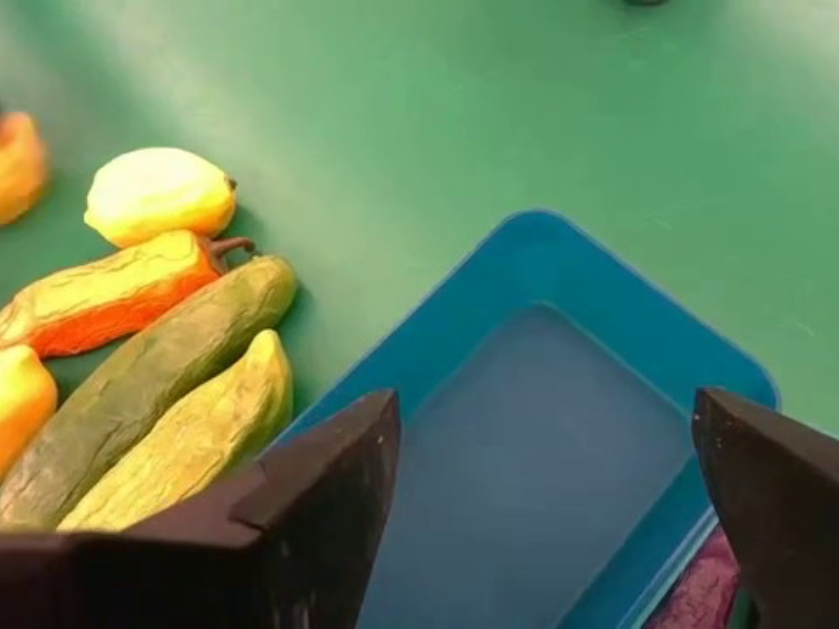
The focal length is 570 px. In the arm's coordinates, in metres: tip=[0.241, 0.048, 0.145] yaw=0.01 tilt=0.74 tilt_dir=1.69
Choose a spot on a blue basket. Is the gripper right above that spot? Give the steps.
Blue basket: at (546, 435)
Spot straight below the gripper: (560, 480)
Gap right in the picture: about -0.006 m
Gap up in the picture: about 0.020 m
Picture right, in the arm's axes = (cos(yaw), sin(yaw)) = (cos(0.01), sin(0.01)) = (1.000, 0.010)
Picture up, in the arm's axes = (-sin(yaw), cos(yaw)) = (-0.010, 1.000)
Move = gap right * picture right + gap up * picture up = -0.006 * (1.000, 0.010) + 0.020 * (-0.010, 1.000) = (-0.006, 0.020) m
New position = tip + move = (0.241, 0.048) + (-0.006, 0.020) = (0.235, 0.068) m
Length of the move = sqrt((-0.006)^2 + 0.020^2) = 0.021 m
Lined up (within 0.02 m)? 0.021 >= 0.02, so no
